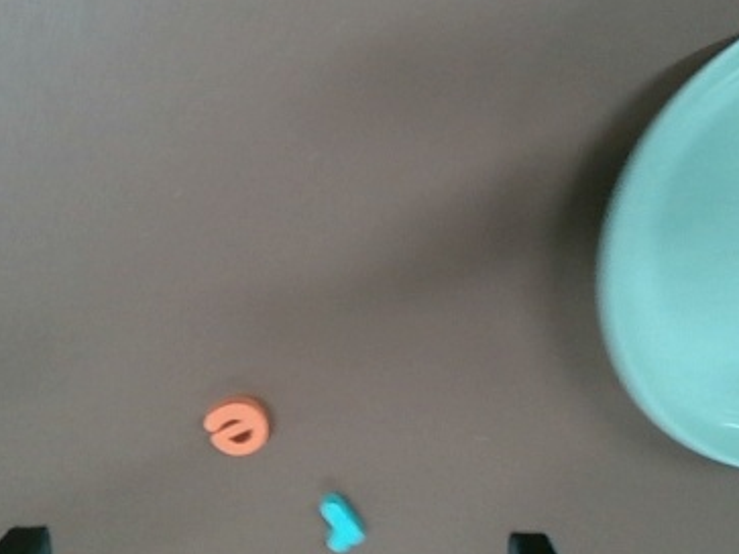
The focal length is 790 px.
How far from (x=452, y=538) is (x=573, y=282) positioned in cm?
13.6

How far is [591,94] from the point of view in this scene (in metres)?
0.308

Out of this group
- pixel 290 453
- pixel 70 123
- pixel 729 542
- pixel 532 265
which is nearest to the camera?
pixel 70 123

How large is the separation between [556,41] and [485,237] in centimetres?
8.1

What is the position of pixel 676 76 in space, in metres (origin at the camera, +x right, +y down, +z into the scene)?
(0.119, -0.078, 0.308)

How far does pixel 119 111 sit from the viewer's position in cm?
29.7

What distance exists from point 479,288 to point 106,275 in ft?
0.506

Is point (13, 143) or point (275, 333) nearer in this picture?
point (13, 143)

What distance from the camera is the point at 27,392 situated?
334 millimetres

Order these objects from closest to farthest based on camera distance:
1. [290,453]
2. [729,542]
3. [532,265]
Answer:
1. [532,265]
2. [290,453]
3. [729,542]

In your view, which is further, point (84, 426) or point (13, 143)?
point (84, 426)

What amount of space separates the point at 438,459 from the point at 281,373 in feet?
0.270

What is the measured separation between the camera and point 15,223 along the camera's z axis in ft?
1.013

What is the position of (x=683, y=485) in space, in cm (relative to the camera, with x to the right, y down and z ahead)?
(14.6, 9.7, 37.2)

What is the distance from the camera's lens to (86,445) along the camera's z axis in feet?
1.130

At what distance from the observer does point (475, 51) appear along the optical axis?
0.299 metres

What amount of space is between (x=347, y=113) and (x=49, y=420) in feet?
0.608

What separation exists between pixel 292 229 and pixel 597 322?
0.136 m

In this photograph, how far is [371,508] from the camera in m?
0.365

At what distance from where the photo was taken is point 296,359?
33.8 cm

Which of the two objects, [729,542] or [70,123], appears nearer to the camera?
[70,123]

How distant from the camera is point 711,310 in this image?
13.31 inches

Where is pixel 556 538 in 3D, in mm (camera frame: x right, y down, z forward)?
(88, 124, 378)
